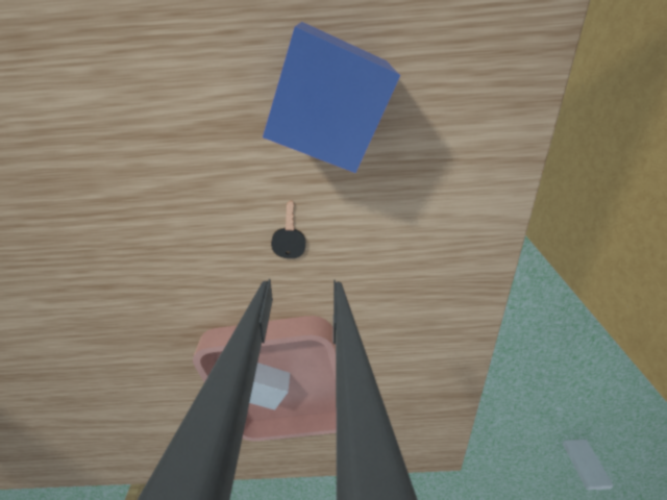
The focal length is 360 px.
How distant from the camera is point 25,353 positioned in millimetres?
365

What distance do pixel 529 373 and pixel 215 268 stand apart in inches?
73.78

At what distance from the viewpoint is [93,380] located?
390 mm

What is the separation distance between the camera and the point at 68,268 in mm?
305

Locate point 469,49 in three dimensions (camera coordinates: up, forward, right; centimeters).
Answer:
(12.0, 21.7, 8.1)

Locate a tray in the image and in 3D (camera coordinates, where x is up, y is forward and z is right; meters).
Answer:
(302, 368), at (-0.123, 0.377, -0.032)

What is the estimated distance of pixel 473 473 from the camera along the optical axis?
91.02 inches

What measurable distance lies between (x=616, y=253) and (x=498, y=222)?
559 millimetres

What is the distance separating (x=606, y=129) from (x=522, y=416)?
1.767 meters

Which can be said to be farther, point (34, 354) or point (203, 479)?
point (34, 354)

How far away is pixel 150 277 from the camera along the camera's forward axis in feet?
1.023

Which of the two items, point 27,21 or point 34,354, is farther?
point 34,354

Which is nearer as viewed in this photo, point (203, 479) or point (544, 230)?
point (203, 479)

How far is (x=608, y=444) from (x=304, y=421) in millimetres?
2548

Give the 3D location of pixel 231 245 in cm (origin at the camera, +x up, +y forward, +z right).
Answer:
(0.4, 29.4, -8.2)

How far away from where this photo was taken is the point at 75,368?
378 mm

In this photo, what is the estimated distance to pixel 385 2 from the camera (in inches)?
8.02

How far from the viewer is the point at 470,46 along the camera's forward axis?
8.52 inches

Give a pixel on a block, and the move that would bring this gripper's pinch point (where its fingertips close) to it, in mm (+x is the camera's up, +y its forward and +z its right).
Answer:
[328,98], offset (90, 47, 9)

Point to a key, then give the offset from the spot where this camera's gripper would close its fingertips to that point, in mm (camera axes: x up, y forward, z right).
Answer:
[289,238], offset (24, 153, -24)
